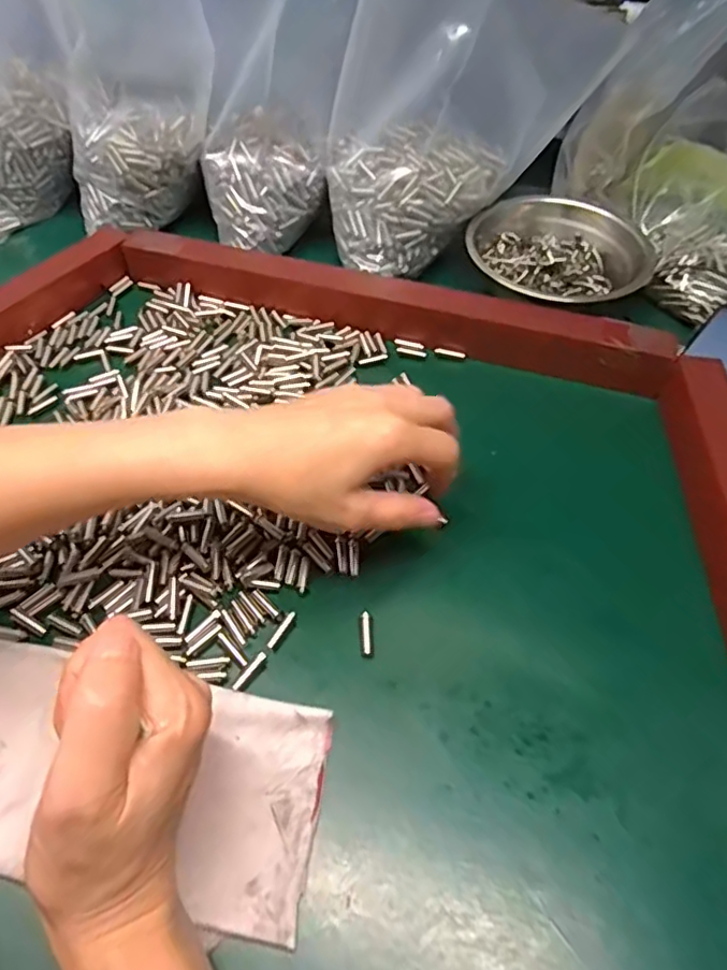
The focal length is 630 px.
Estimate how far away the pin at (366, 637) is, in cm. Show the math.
Edges: (365, 610), (367, 658)
Actual size ≈ 2.4 cm
Size in pixels = √((367 - 365)² + (658 - 610)²) = 48 px
Depth = focal length × actual size / size in pixels = 630 × 2.4 / 48 = 31.5 cm
